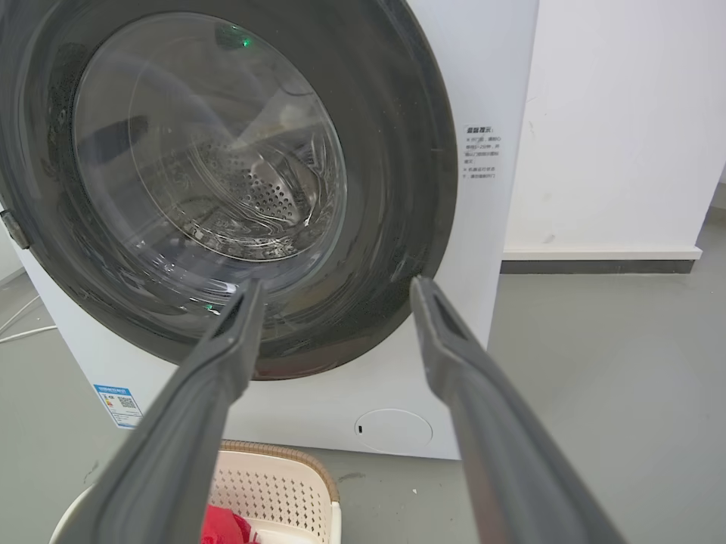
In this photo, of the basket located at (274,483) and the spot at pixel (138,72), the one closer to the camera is the spot at pixel (138,72).
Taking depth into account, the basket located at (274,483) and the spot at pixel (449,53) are 55.2 cm apart.
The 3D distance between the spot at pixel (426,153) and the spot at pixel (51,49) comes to 36.0 cm.
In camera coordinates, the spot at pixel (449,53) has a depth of 30.9 cm.
